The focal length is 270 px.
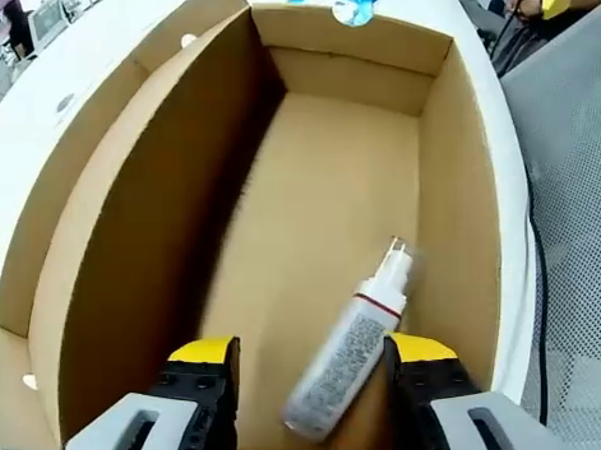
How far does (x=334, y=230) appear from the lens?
0.177 m

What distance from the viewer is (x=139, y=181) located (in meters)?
0.108

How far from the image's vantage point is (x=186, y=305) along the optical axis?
15.7cm

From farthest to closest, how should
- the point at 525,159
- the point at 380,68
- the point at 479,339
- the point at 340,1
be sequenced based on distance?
the point at 340,1, the point at 525,159, the point at 380,68, the point at 479,339

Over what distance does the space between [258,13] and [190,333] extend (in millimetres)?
226

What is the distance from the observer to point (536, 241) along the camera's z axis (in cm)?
17.3

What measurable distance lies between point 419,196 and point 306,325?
12.1 centimetres

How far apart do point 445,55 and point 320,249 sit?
0.169 m

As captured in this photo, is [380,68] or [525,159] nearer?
[380,68]

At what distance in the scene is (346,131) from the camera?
0.683ft

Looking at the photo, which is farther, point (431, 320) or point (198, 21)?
point (198, 21)

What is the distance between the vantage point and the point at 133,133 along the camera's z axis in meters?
0.106

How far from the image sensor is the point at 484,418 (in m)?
0.045

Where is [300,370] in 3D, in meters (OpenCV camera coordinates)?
(-0.001, 0.087, 0.145)

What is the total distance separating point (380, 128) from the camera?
210 mm

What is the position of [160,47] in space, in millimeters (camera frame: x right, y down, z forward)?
(-139, -170, 193)

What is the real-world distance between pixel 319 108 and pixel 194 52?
12.0 cm

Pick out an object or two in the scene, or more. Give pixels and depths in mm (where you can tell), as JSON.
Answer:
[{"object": "clear spray bottle", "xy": [346, 352]}, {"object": "open cardboard shoe box", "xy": [449, 158], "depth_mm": 138}]
